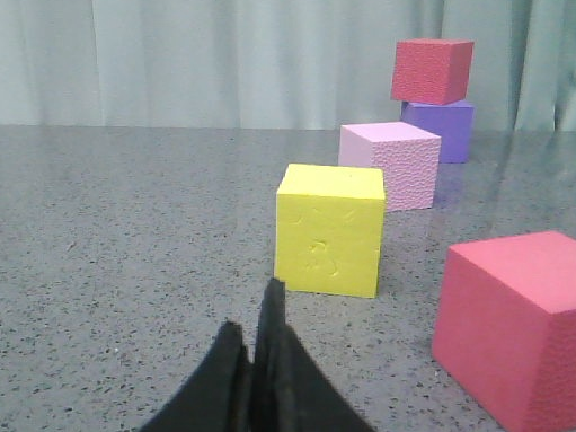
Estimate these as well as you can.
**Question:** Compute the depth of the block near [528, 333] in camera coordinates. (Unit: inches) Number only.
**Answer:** 8.1

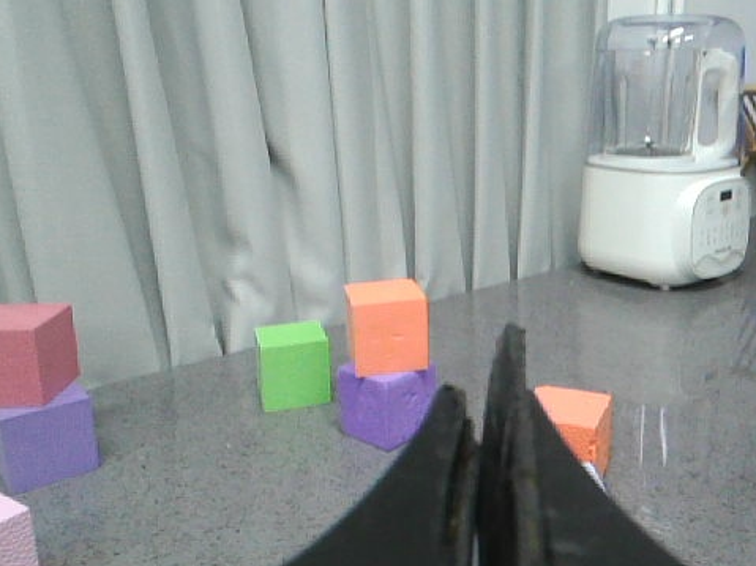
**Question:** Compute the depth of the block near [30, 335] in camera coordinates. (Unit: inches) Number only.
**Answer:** 21.9

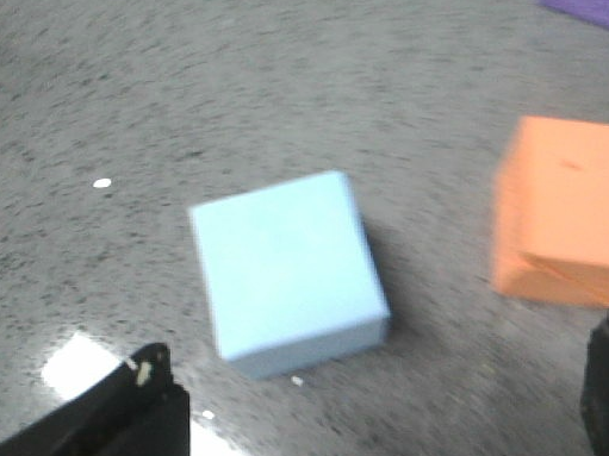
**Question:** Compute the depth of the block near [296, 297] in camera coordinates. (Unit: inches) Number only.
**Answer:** 8.1

